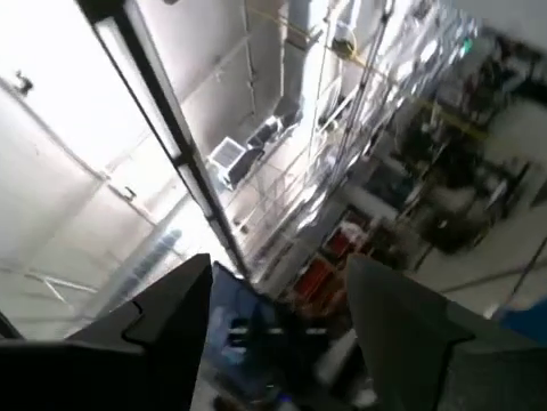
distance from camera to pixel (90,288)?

Looks like 3.33 metres.

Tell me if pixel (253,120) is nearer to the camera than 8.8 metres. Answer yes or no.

yes

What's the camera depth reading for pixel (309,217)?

I'd estimate 5.56 metres.

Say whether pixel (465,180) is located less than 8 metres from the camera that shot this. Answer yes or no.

yes

